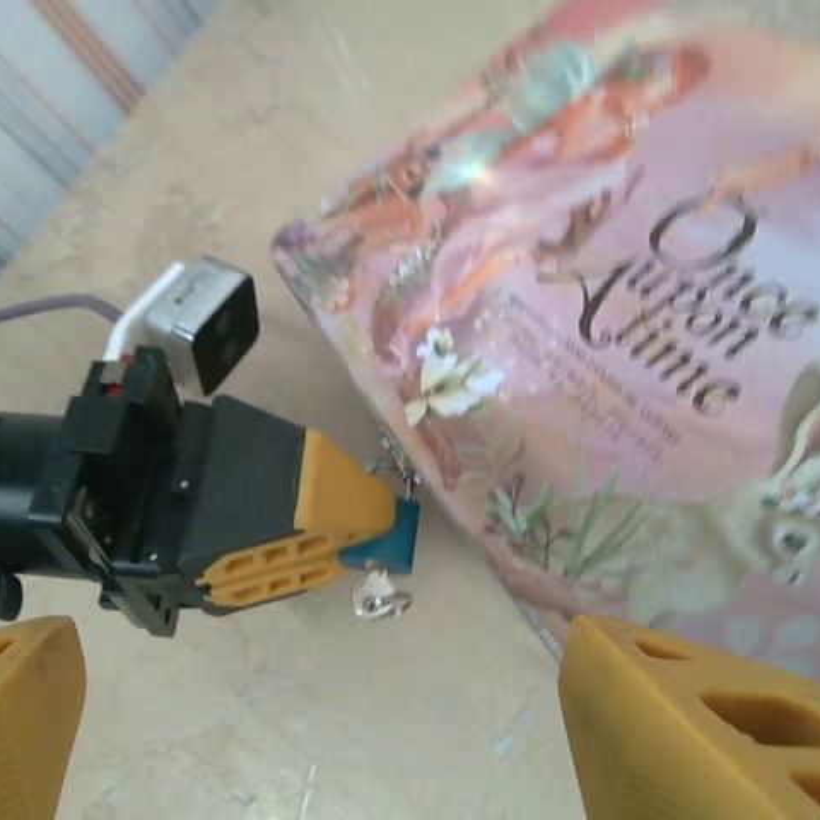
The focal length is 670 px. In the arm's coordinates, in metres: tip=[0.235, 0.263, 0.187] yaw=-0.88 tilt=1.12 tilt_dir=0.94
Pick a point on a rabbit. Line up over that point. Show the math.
Rabbit: pixel (687, 556)
Where the gripper would land: (504, 737)
Error right in the image ~ 0.051 m
Error up in the image ~ 0.036 m
Image right, in the arm's axes = (cos(yaw), sin(yaw)) = (cos(-0.88), sin(-0.88)) = (0.637, -0.771)
Image up, in the arm's axes = (-sin(yaw), cos(yaw)) = (0.771, 0.637)
Move = error right * image right + error up * image up = 0.051 * (0.637, -0.771) + 0.036 * (0.771, 0.637) = (0.060, -0.016) m
New position = tip + move = (0.235, 0.263) + (0.060, -0.016) = (0.295, 0.247) m
Length of the move = sqrt(0.060**2 + (-0.016)**2) = 0.062 m
Already lined up (within 0.02 m)? 0.062 >= 0.02, so no
